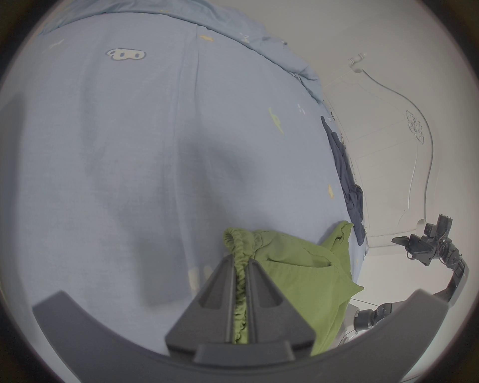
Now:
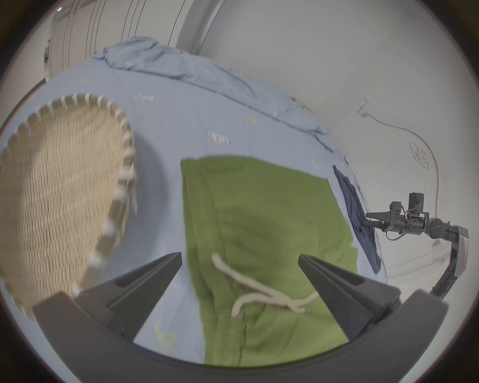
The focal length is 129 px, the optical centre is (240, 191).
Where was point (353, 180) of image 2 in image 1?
[340, 138]
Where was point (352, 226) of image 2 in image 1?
[342, 192]
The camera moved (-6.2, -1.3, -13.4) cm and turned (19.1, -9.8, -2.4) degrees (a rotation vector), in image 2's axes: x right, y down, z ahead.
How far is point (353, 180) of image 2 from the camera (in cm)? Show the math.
In image 1: (340, 138)
Lens distortion: too large to triangulate
Estimated depth ~ 77.6 cm
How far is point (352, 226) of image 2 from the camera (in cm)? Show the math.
In image 1: (342, 192)
Lens distortion: too large to triangulate
Estimated depth ~ 41.7 cm
